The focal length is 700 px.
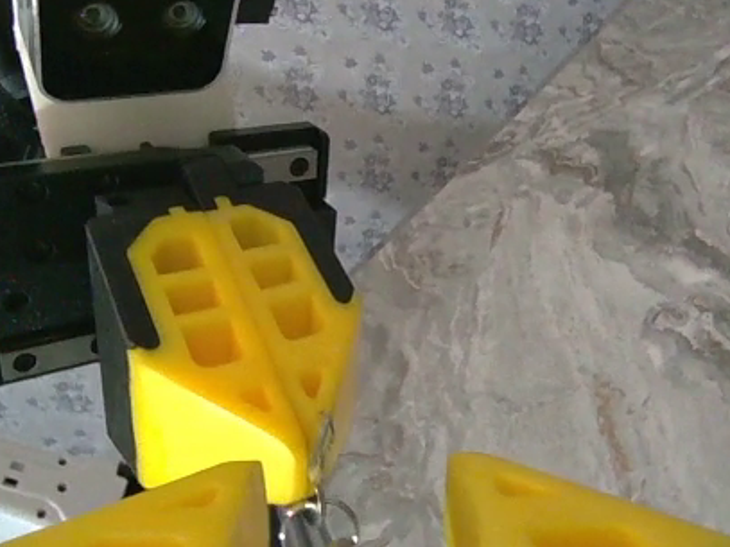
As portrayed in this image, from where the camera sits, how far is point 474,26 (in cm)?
73.9

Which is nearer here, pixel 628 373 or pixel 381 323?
pixel 628 373

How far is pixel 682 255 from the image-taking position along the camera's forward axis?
0.477 meters

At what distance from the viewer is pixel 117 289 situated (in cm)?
13.8

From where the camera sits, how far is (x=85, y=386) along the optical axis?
75.8cm

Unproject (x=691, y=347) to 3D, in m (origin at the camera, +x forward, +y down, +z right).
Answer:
(0.433, 0.044, 0.198)

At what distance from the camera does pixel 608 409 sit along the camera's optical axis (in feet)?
1.458

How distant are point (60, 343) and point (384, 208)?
0.623 meters

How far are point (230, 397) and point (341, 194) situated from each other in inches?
25.52

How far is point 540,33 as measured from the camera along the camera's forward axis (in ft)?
2.518

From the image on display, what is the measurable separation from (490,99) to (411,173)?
121mm

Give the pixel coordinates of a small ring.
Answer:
(338, 524)

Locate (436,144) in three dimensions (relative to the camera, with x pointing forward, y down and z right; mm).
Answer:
(782, -146, 80)

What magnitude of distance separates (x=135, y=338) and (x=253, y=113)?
0.597m

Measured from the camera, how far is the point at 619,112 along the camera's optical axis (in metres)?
0.612

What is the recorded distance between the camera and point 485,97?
30.59 inches

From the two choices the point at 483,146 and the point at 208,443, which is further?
the point at 483,146

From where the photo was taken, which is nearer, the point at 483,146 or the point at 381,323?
the point at 381,323
